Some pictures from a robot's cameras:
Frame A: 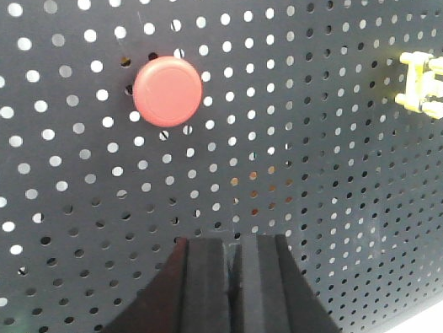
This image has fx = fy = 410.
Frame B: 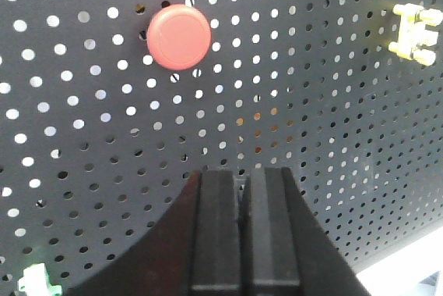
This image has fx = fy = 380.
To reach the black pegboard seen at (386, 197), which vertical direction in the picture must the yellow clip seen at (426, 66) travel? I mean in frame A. down
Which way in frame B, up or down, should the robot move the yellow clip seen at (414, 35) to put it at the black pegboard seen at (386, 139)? down
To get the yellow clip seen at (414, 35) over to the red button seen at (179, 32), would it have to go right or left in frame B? left
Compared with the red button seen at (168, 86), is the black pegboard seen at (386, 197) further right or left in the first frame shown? right
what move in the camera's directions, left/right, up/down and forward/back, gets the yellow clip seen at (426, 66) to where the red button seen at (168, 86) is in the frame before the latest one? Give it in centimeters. left 17.6, then down 2.8, then back 8.1
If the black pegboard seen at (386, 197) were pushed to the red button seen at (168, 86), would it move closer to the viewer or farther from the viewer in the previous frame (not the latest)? closer
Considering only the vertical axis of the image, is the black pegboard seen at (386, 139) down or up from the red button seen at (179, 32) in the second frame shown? down
